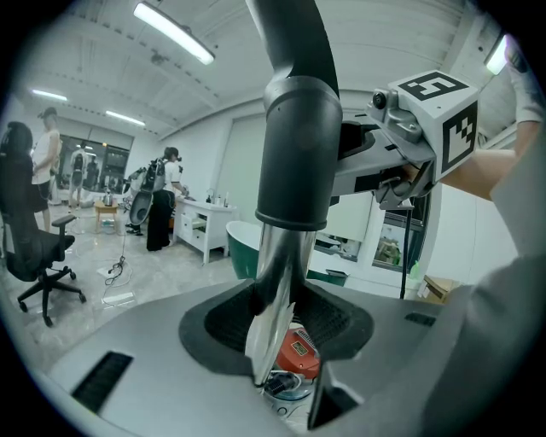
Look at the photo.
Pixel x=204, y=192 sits 2287 millimeters from the camera.
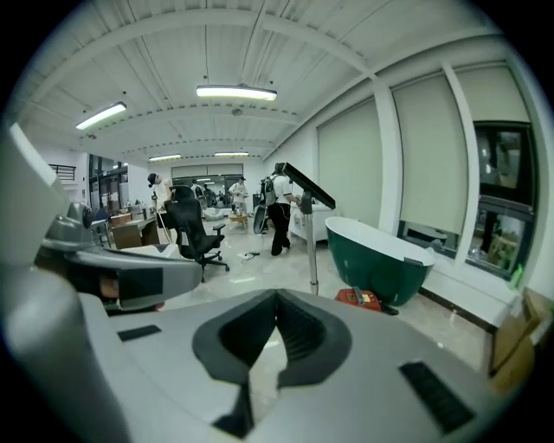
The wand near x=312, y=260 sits 544 millimeters from the camera.
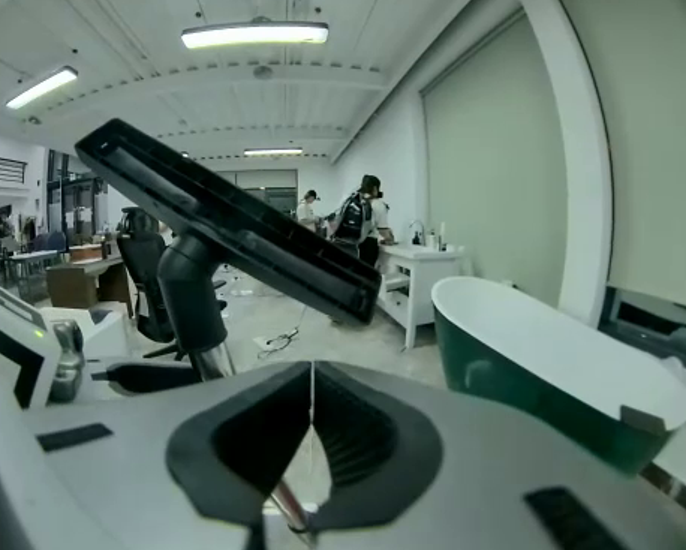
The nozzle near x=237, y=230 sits 143 millimeters from the camera.
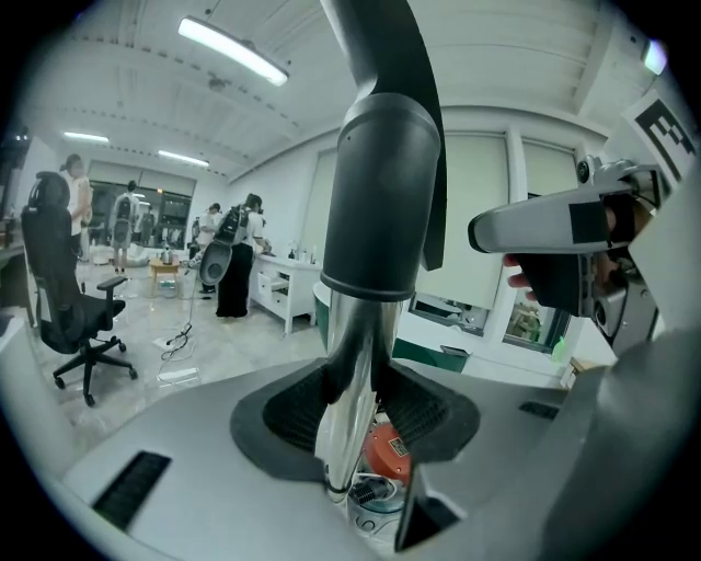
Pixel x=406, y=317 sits 1325 millimeters from the camera.
